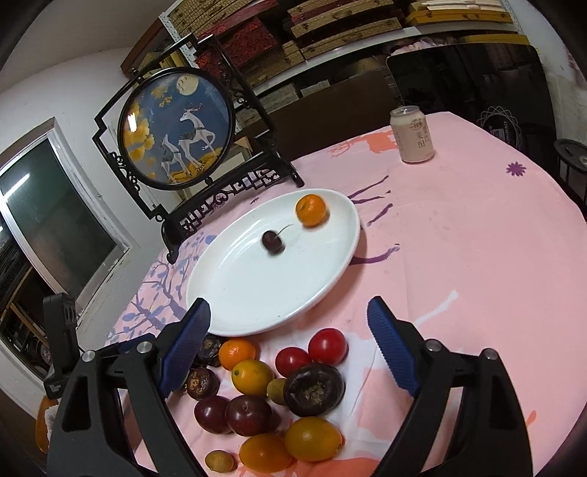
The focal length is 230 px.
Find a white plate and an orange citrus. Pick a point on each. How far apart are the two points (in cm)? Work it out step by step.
White plate: pixel (253, 290), depth ≈ 27.9 cm
Orange citrus: pixel (310, 207), depth ≈ 30.6 cm
Difference across the image ≈ 13.1 cm
Depth difference = 30.6 - 27.9 = 2.7 cm
Total distance = √(difference across the image² + depth difference²) = √(13.1² + 2.7²) = 13.4 cm
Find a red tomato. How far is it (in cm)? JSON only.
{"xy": [329, 346], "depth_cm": 15.7}
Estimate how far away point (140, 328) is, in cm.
36.1
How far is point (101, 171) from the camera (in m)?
1.00
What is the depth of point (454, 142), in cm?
30.6
